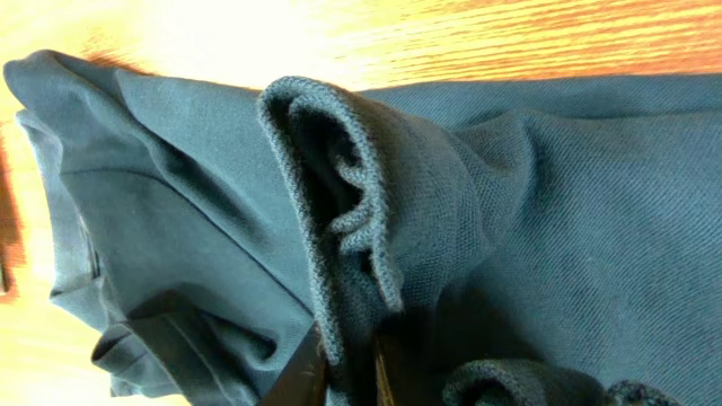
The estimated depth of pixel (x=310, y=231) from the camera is 3.1 inches.
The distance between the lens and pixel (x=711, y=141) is 4.5 inches.
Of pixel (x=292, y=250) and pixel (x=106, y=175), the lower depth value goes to pixel (x=292, y=250).
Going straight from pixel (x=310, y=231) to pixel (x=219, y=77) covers 6.8 inches.
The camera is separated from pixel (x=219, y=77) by 8.4 inches.
